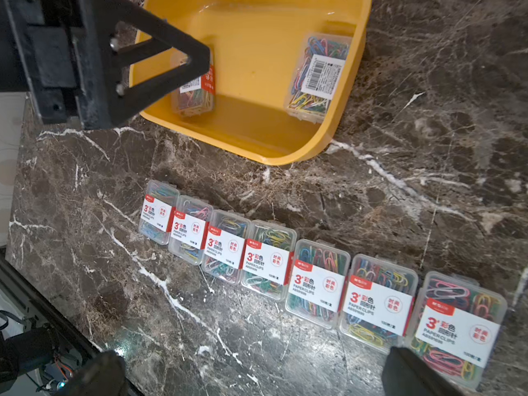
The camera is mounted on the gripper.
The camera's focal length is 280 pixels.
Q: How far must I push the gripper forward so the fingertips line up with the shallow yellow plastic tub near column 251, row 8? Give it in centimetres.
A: Roughly 30.3 cm.
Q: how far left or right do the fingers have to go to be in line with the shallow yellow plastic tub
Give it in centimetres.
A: Estimate: 0.6 cm to the left.
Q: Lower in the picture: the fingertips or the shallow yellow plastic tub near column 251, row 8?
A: In the picture, the fingertips appear lower than the shallow yellow plastic tub near column 251, row 8.
